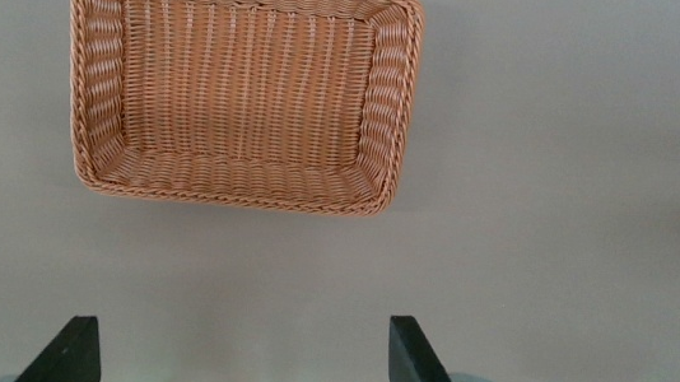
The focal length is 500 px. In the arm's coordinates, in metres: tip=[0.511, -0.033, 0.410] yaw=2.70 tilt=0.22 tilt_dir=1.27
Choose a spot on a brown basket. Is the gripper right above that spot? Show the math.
Brown basket: at (234, 84)
Spot straight below the gripper: (254, 87)
Gap right in the picture ≈ -0.022 m
Gap up in the picture ≈ 0.004 m
Picture right, in the arm's axes = (cos(yaw), sin(yaw)) = (cos(2.70), sin(2.70)) = (-0.904, 0.427)
Picture up, in the arm's axes = (-sin(yaw), cos(yaw)) = (-0.427, -0.904)
Move = gap right × picture right + gap up × picture up = -0.022 × (-0.904, 0.427) + 0.004 × (-0.427, -0.904) = (0.018, -0.013) m
Goal = tip + move = (0.511, -0.033) + (0.018, -0.013) = (0.529, -0.046) m
Distance to move = √(0.018² + (-0.013)²) = 0.022 m
Lined up (within 0.02 m)? 0.022 ≥ 0.02, so no
